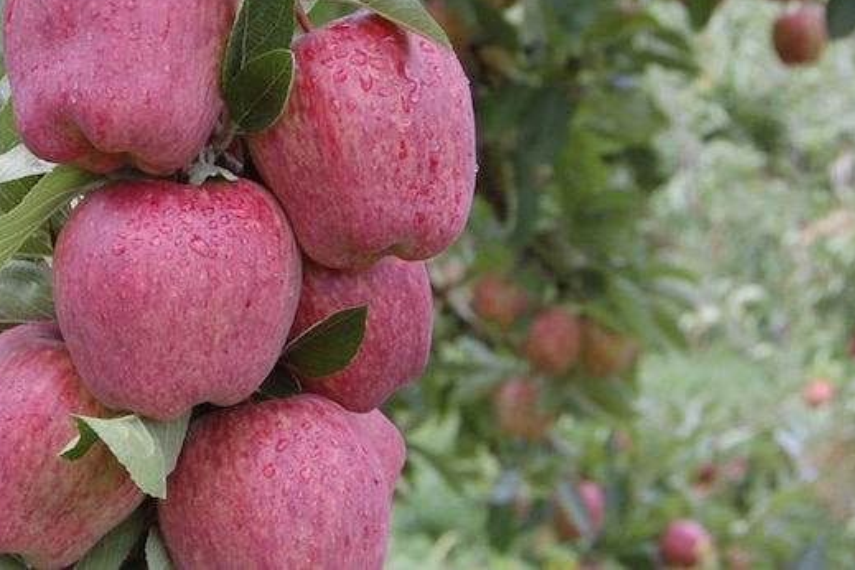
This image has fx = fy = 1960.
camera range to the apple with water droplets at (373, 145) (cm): 59
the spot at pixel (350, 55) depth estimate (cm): 59
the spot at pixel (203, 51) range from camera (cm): 59
